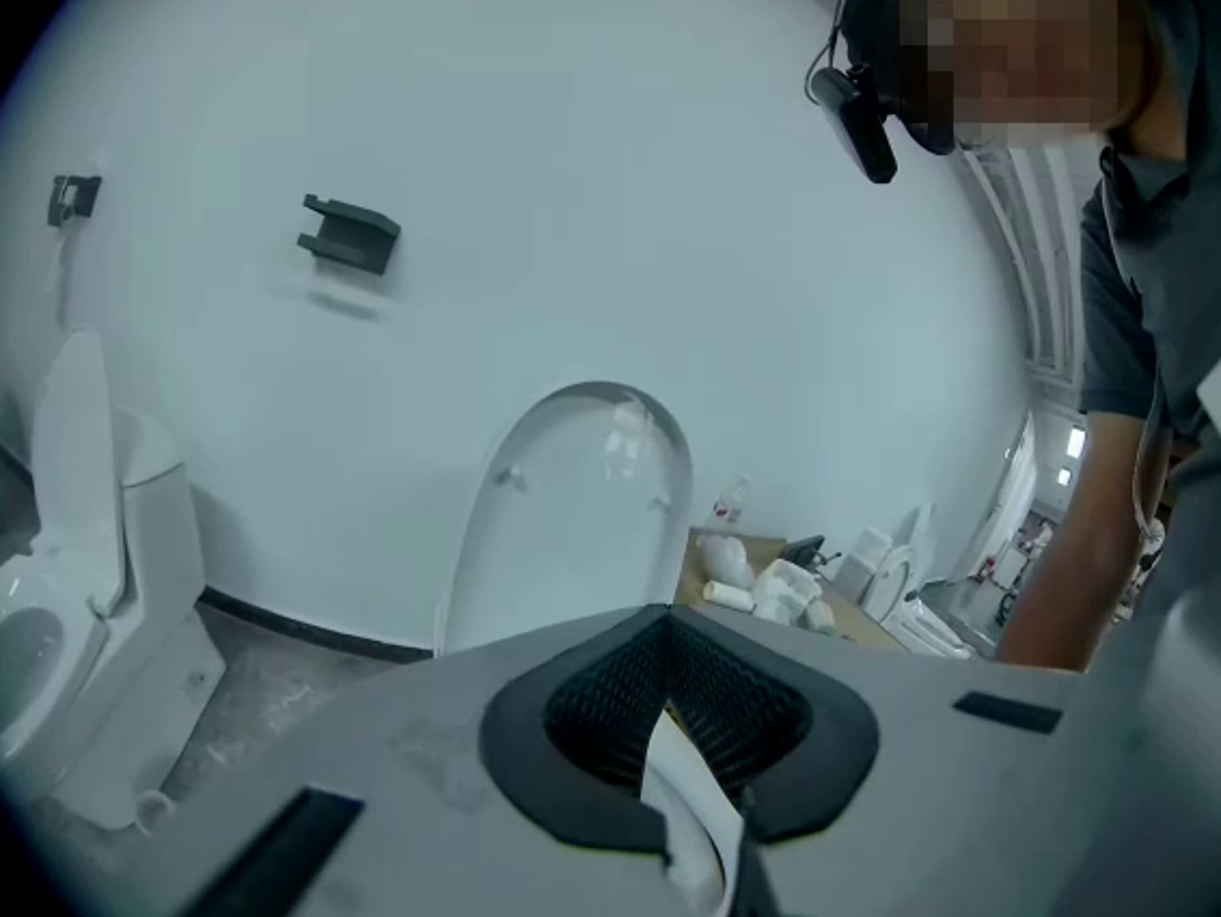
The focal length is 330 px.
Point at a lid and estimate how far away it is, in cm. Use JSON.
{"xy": [577, 510], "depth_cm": 49.1}
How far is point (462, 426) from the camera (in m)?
0.598
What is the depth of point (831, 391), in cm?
92.0
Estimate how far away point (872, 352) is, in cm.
94.5
